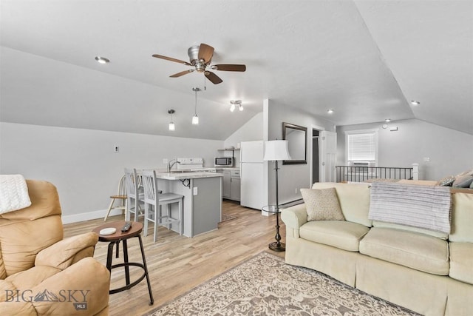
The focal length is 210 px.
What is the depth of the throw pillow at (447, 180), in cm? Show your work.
Endpoints: (437, 184), (455, 177)
Physical size ≈ 29.7 cm
Size in the image = √((455 - 437)² + (184 - 177)²) = 19 px
Distance = focal length × physical size / size in the image = 210 × 29.7 / 19 = 328.3 cm
